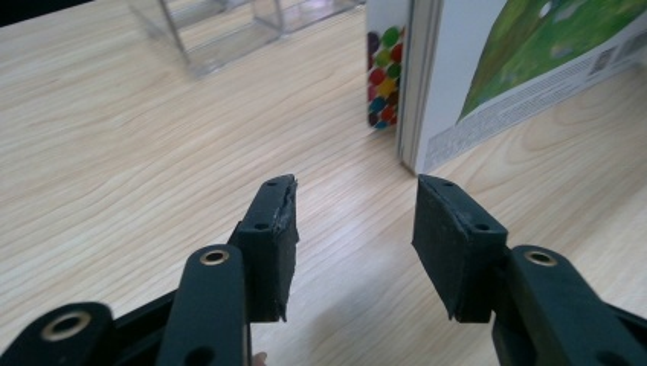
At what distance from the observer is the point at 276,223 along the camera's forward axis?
0.076 m

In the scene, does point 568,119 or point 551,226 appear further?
point 568,119

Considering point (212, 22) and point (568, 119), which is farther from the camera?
point (212, 22)

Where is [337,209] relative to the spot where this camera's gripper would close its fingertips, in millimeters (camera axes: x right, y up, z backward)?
(-3, -5, -44)

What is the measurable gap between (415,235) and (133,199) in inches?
5.85

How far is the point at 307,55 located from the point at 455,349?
0.716 feet

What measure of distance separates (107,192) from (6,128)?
0.124 m

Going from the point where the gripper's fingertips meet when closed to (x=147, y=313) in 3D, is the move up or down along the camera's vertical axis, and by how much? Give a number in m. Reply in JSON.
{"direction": "down", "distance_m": 0.017}

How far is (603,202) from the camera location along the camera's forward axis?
14.6 cm

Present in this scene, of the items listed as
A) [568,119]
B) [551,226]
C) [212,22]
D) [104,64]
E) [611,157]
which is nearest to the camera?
[551,226]

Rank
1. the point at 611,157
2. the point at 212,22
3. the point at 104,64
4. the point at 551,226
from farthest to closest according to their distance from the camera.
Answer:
the point at 212,22, the point at 104,64, the point at 611,157, the point at 551,226

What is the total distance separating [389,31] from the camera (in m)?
0.152

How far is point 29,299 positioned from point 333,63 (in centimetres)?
21.8

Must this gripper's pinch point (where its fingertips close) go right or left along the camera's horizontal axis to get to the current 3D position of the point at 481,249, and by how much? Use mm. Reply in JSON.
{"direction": "right", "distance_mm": 23}

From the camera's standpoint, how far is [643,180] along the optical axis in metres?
0.151

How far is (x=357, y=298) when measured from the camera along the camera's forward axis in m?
0.129

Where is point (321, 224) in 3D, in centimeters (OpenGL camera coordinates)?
(-0.1, -1.9, -15.3)

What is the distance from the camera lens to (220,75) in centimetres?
24.9

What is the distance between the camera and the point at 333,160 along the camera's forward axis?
17.9 centimetres

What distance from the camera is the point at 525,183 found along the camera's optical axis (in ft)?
0.514

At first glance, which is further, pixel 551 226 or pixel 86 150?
pixel 86 150

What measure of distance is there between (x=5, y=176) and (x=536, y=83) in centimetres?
30.2

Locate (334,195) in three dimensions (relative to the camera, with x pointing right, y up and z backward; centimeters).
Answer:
(0.6, -0.6, -16.3)

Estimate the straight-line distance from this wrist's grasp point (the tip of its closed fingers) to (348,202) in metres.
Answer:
0.046

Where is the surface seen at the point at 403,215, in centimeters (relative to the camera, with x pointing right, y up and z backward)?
(3.7, -1.5, -15.2)

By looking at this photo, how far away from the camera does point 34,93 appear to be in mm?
259

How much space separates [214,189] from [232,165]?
0.060 feet
